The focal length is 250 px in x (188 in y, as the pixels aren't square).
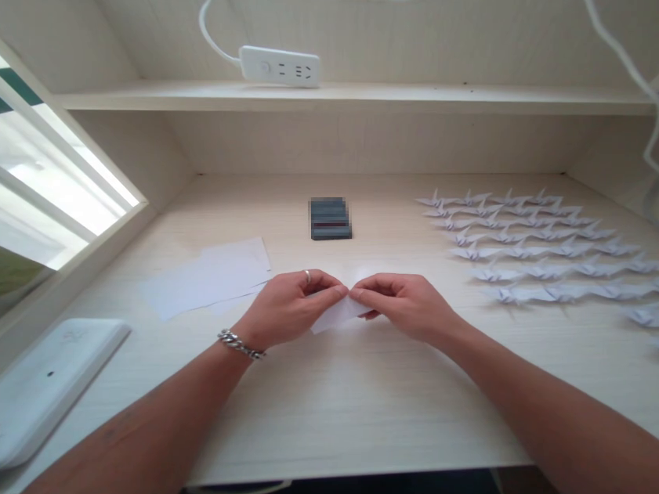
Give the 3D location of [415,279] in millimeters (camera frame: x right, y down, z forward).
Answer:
(89, 44, 250)

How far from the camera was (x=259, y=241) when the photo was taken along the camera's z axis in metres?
0.434

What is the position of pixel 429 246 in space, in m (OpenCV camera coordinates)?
(0.168, 0.000, 0.401)

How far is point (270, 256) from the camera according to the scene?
406 millimetres

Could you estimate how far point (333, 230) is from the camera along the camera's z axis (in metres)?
0.447

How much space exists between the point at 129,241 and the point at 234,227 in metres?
0.161

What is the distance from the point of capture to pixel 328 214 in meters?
0.485

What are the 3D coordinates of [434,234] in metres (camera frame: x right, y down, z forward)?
(0.188, -0.031, 0.429)

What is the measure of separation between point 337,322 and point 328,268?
0.400 feet

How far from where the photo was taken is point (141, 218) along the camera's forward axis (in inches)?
18.28

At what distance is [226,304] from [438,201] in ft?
1.498

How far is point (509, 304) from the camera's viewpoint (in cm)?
31.8

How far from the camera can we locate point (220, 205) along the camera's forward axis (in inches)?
21.68

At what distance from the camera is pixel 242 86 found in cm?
39.0

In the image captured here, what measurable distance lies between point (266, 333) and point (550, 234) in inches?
19.56

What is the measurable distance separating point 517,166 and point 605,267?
42.6 cm

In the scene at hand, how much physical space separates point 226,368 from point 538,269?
427 millimetres

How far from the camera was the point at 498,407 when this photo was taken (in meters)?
0.206
